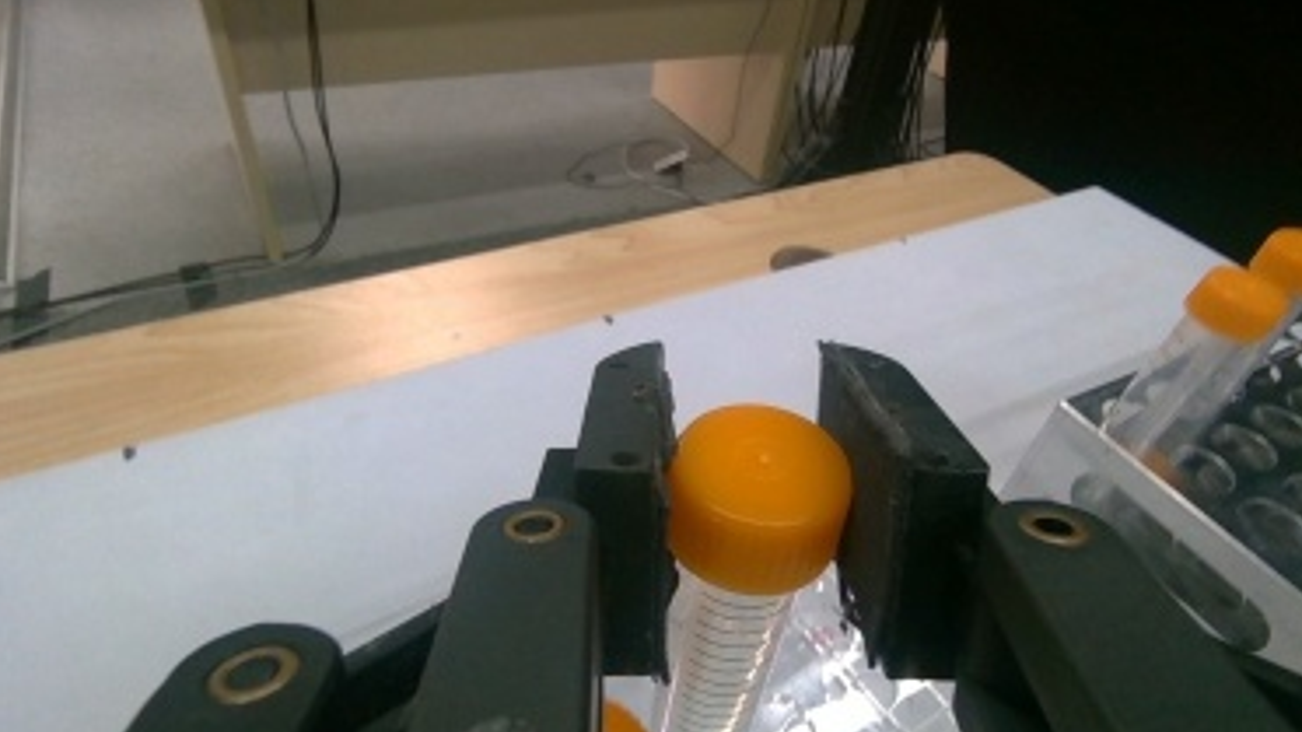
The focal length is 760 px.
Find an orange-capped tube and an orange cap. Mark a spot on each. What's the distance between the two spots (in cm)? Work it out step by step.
Orange-capped tube: at (761, 471), depth ≈ 9.3 cm
Orange cap: at (1240, 302), depth ≈ 19.9 cm
Difference across the image ≈ 14.5 cm
Depth difference = 19.9 - 9.3 = 10.6 cm
Total distance = √(difference across the image² + depth difference²) = √(14.5² + 10.6²) = 18.0 cm
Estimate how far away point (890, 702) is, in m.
0.237
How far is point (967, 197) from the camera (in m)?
0.547
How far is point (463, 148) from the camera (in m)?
1.932
